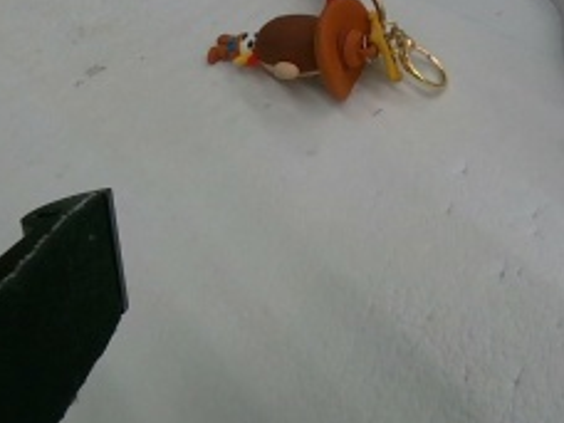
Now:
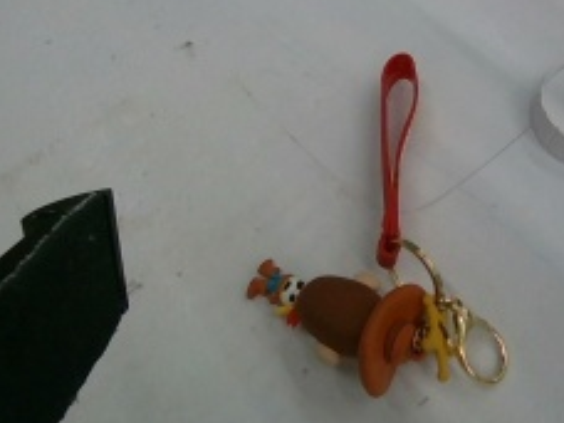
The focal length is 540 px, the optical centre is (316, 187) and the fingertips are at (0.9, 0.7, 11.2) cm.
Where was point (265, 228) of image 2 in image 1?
[221, 21]
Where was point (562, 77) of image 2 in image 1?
out of view
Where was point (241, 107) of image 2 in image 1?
out of view
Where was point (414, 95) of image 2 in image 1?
out of view
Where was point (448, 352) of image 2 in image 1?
[395, 59]
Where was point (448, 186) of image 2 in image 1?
out of view
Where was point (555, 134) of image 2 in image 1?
out of view
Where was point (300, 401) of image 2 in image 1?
[264, 124]
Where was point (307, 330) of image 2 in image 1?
[265, 62]
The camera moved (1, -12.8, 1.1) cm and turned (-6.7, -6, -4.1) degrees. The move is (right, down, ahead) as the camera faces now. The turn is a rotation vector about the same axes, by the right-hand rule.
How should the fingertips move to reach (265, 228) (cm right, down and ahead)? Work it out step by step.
Match in image 1: (221, 21)
Lens distortion: small
Without the rotation = (221, 21) rotated by (6.7, 6, 4.1) degrees = (290, -53)
Parallax in y = -53 - 228 = -281 px
Pixels from centre = -53 - 187 = -240 px
Depth = (focal length · move down - pixels from centre · move ahead) / parallax = (540 · (-12.8) - (-240) · 1.1) / (-281) = (-6912 - (-264)) / (-281) = -6648 / (-281) = 23.7 cm
Right of the camera = (x - centre x) · depth / focal length = (265 - 316) · 23.7 / 540 = -2.2 cm
Down from the camera = (y - centre y) · depth / focal length = (228 - 187) · 23.7 / 540 = 1.8 cm
Offset = (right, down, depth) - fingertips = (-2.2, 1.8, 23.7) - (0.9, 0.7, 11.2) = (-3.1, 1.1, 12.5) cm
Between the fingers? no
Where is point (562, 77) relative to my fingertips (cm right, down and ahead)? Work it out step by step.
Match in image 1: out of view, so can't triangulate
Depth ≈ 25.1 cm
Right of the camera = (x - centre x) · depth / focal length = (562 - 316) · 25.1 / 540 = 11.4 cm
Down from the camera = (y - centre y) · depth / focal length = (77 - 187) · 25.1 / 540 = -5.1 cm
Offset = (right, down, depth) - fingertips = (11.4, -5.1, 25.1) - (0.9, 0.7, 11.2) = (10.5, -5.8, 13.9) cm
Between the fingers? no
